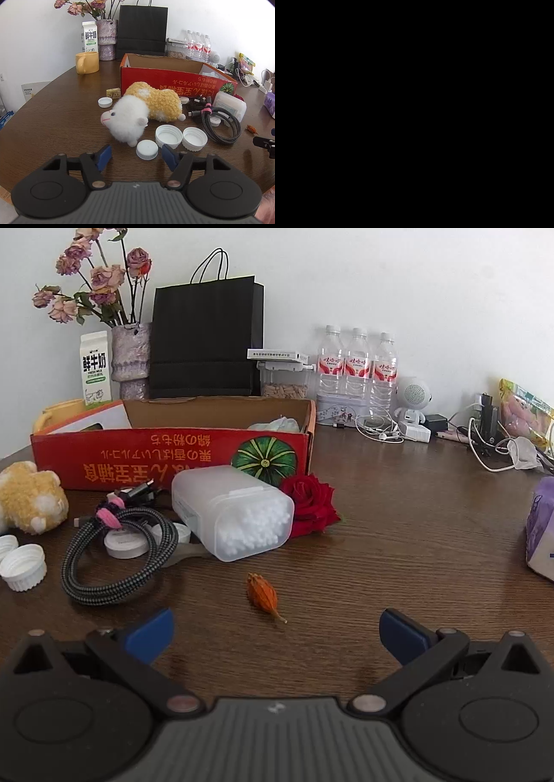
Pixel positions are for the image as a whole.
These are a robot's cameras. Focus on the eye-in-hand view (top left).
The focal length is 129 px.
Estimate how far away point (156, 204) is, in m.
0.045
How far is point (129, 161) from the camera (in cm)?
16.0
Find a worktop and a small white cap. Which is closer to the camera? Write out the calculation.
Worktop: pixel (56, 117), depth: about 22.7 cm
Small white cap: pixel (146, 149), depth: about 16.5 cm
Depths: 16.5 < 22.7
Closer to the camera: small white cap
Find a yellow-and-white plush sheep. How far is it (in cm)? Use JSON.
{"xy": [144, 110], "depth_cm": 18.4}
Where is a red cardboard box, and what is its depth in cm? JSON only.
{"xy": [172, 77], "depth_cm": 27.1}
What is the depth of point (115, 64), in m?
0.589
